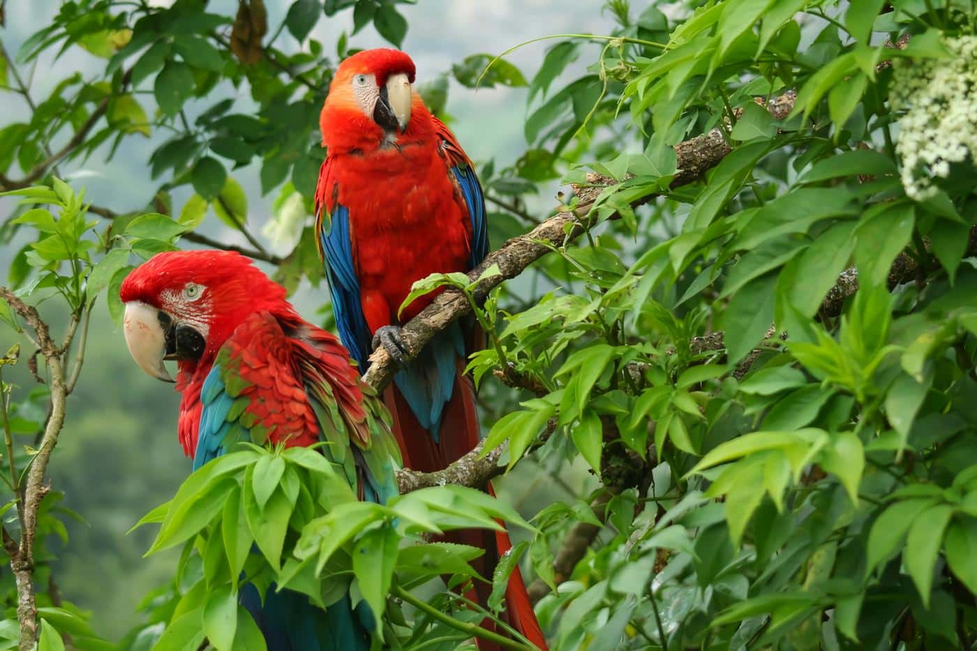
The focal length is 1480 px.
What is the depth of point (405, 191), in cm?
200.9
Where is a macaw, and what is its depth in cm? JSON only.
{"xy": [398, 244], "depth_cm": 203.7}
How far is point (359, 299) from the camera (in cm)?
208.7
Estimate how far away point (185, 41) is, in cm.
201.8
